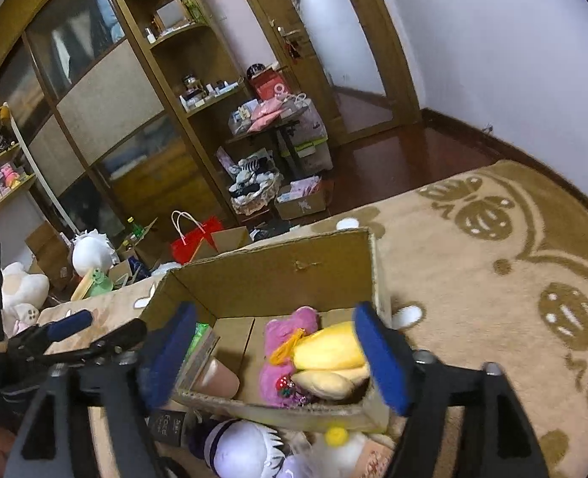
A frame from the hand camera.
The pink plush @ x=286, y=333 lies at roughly 23.8 cm from the camera.
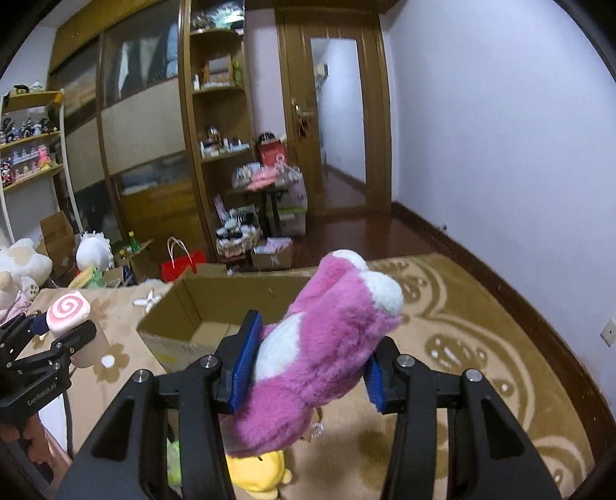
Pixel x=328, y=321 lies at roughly 7.8 cm from the camera.
